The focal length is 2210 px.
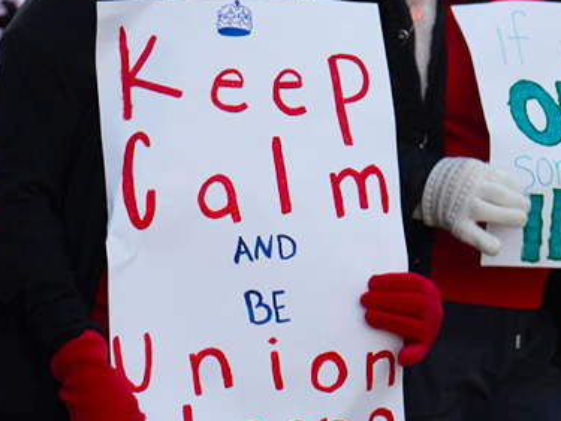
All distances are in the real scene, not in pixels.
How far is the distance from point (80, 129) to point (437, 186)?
0.62 metres

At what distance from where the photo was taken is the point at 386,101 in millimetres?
3204

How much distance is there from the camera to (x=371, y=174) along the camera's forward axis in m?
3.15

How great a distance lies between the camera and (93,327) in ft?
9.63

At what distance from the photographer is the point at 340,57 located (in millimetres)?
3180

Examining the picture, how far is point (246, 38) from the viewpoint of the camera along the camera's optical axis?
3086 millimetres

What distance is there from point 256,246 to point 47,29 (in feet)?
1.36

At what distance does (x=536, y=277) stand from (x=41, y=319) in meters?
1.12

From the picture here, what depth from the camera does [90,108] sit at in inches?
120

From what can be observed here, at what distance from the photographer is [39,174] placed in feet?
9.81

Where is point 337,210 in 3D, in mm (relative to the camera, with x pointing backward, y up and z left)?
(-3102, 0, -80)

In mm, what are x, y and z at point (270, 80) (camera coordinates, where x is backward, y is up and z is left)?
(-3096, 182, 15)

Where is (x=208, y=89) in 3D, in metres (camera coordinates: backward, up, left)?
(-3.05, 0.17, 0.10)

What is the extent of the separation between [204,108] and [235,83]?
2.4 inches

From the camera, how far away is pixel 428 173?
3399 mm

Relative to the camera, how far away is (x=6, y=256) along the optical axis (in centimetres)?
295

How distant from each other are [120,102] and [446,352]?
2.73ft
